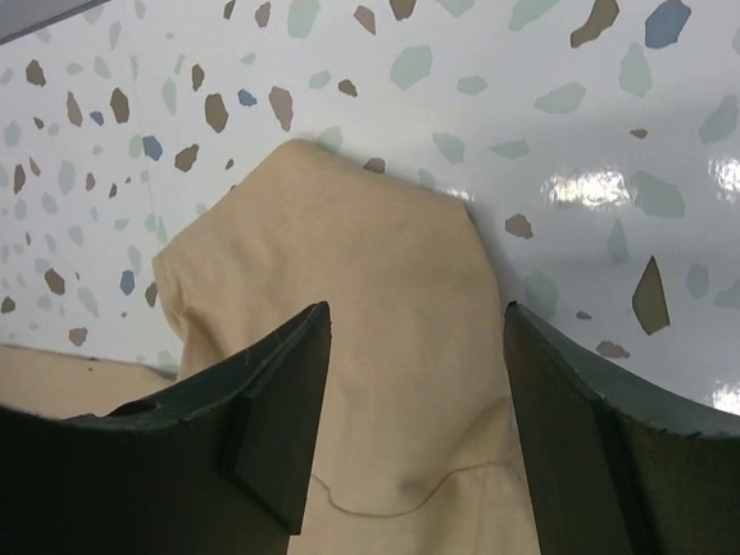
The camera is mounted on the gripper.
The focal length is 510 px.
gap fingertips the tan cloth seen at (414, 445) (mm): 91
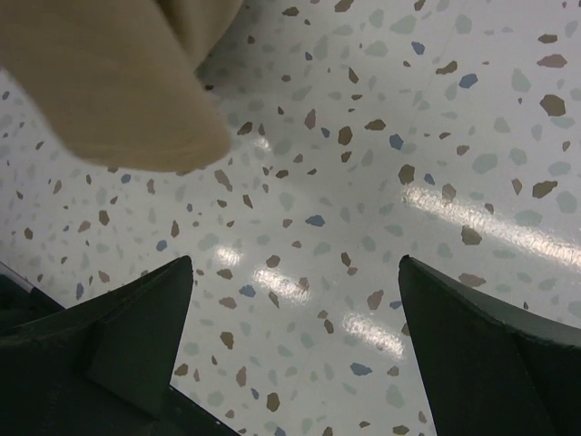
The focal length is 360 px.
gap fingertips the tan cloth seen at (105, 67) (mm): 142
